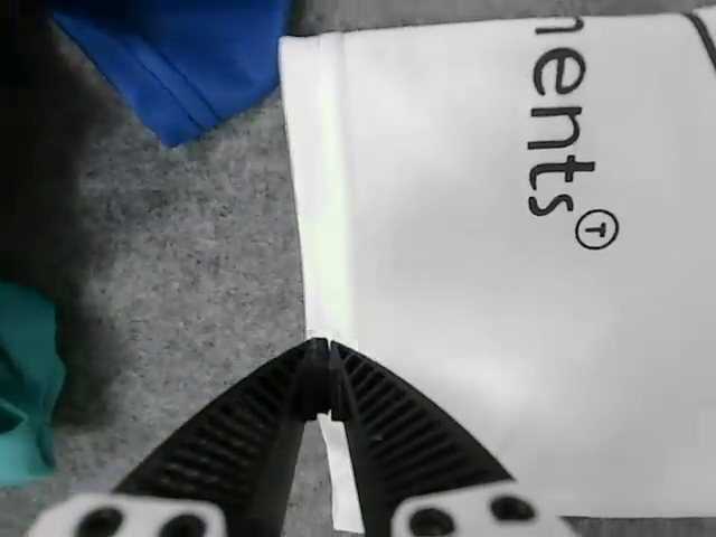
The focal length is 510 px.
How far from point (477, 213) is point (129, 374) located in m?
0.124

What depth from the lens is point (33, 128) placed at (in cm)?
15.8

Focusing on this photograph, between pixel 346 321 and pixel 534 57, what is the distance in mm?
93

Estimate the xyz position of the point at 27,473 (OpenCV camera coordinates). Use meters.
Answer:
(-0.093, 0.061, 0.149)

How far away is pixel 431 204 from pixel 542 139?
0.037 m

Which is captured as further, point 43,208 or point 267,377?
point 43,208

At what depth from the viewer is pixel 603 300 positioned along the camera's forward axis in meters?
0.149

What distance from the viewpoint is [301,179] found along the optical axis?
15.5 cm

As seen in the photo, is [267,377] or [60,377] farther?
[60,377]

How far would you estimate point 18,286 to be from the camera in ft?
0.524

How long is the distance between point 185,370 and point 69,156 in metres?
0.077

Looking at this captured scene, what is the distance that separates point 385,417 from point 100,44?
127 mm

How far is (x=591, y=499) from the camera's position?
156mm

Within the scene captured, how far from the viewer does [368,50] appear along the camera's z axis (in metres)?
0.147

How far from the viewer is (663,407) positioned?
151 millimetres

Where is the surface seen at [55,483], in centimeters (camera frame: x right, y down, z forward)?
(-10.3, 7.7, 17.9)

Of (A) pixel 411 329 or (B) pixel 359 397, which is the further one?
(A) pixel 411 329

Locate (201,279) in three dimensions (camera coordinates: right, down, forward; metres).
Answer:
(-0.046, 0.005, 0.163)

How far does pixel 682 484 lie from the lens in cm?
15.4

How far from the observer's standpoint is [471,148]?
14.9 cm

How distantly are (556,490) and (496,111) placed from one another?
0.379ft
